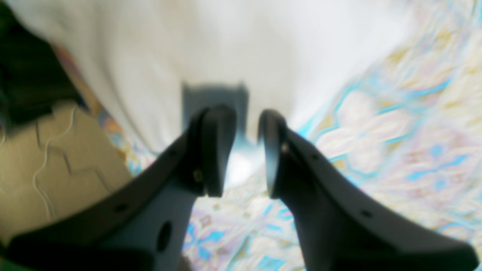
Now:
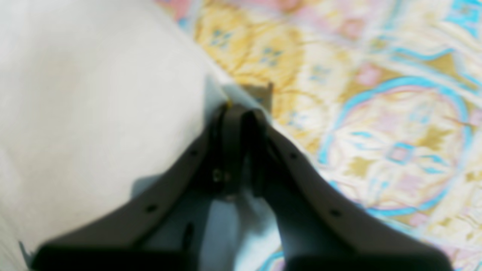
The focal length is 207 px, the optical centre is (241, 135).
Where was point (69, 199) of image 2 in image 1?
[176, 73]
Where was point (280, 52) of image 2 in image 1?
out of view
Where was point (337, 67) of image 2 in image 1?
out of view
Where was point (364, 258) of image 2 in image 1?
on the gripper
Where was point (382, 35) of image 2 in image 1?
out of view
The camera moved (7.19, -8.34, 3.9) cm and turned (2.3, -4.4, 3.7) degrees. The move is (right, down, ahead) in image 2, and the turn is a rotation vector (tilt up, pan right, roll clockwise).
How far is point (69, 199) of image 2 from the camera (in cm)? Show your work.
Match in image 1: (176, 73)
Lens distortion: small
Corrected for the turn = (176, 73) rotated by (-2.3, 4.4, -3.7) degrees = (190, 87)
Shift in x = 190 − 69 = 121 px
Pixels from centre = 190 − 241 = -51 px
Depth = (focal length × move right − pixels from centre × move ahead) / shift = (207 × 7.19 − (-51) × 3.9) / 121 = (1488.33 − (-198.9)) / 121 = 1687.23 / 121 = 13.9 cm
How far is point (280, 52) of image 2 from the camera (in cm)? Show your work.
Match in image 1: out of view, so can't triangulate
Depth ≈ 10.7 cm
